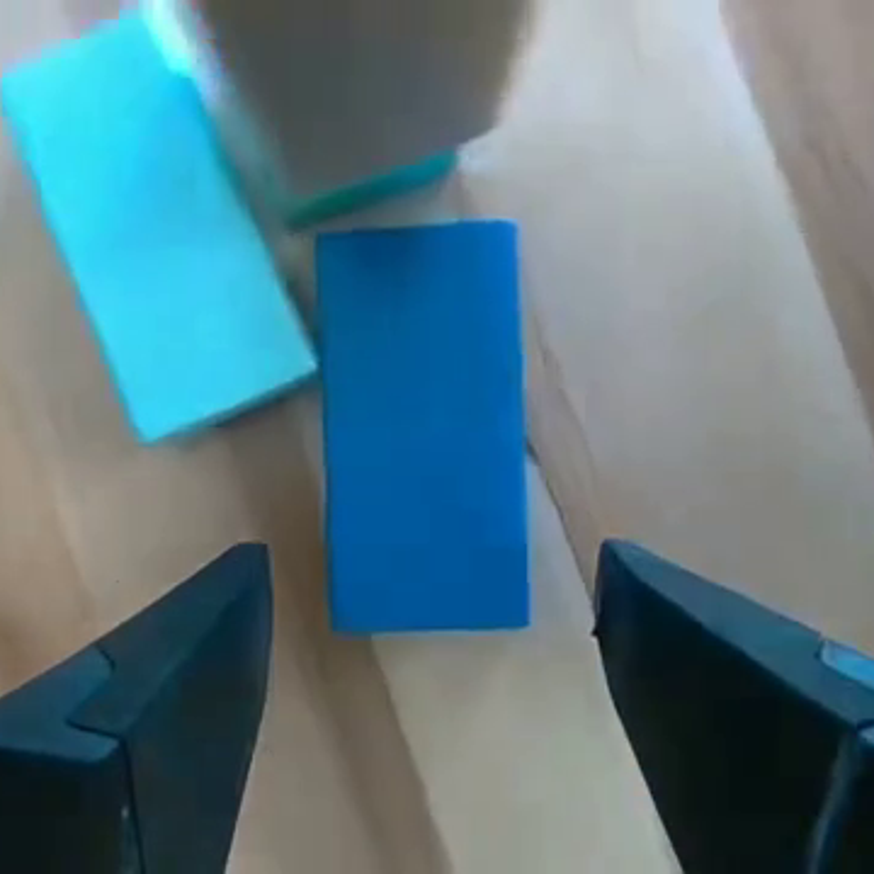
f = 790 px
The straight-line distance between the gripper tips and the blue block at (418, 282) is 0.041 meters.
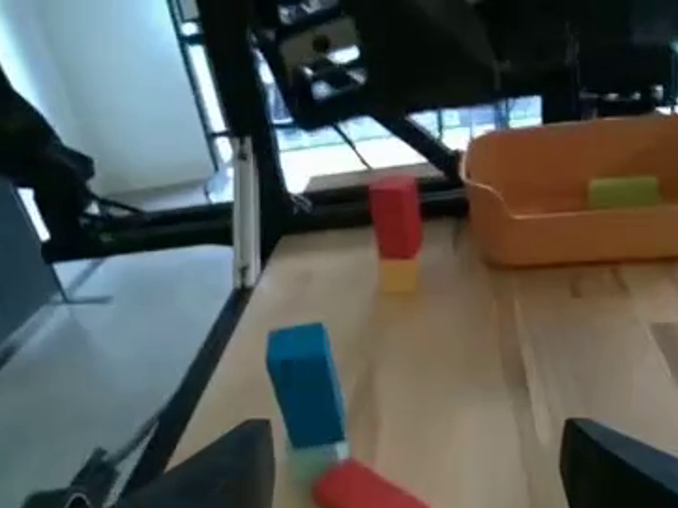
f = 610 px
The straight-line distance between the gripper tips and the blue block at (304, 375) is 0.199 meters.
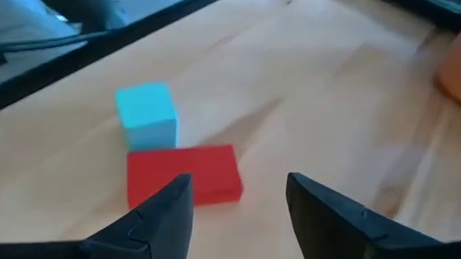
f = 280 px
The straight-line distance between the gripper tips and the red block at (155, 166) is 0.062 meters.
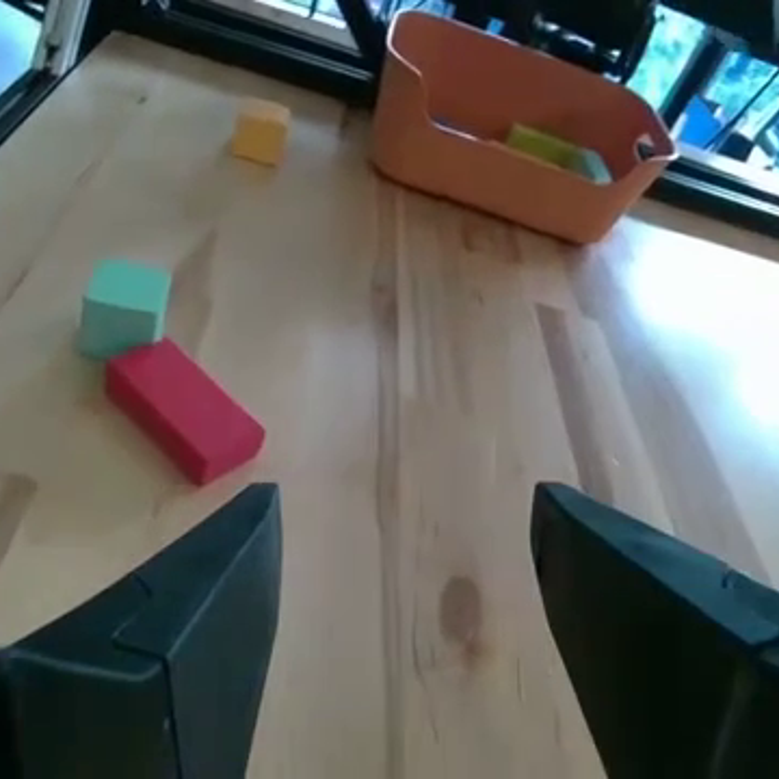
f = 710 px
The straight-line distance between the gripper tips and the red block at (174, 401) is 0.175 meters.
